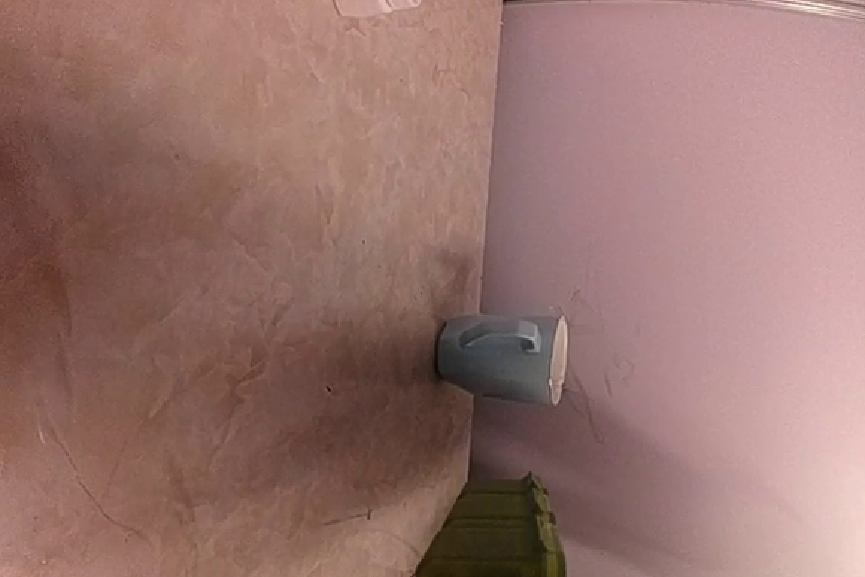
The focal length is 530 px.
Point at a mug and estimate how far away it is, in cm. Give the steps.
Position in the image: (504, 358)
Edges: (501, 399), (503, 317)
Apparent span = sqrt((503 - 501)^2 + (399 - 317)^2) = 82 px
True span ≈ 7.3 cm
Distance = focal length * true span / apparent span = 530 * 7.3 / 82 = 47.2 cm
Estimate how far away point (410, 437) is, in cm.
45.4
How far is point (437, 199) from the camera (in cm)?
46.2
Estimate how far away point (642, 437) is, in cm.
63.6
